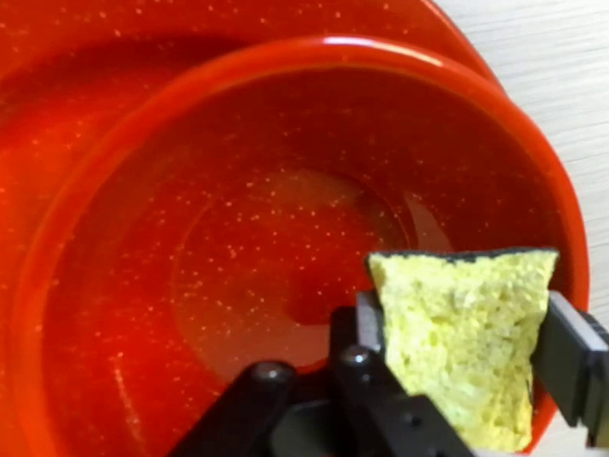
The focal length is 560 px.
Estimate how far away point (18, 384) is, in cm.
15.4
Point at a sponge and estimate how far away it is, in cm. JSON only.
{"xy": [463, 302], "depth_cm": 15.1}
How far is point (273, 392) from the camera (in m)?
0.113
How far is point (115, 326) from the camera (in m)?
0.185
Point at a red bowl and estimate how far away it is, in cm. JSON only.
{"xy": [330, 148], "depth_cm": 18.1}
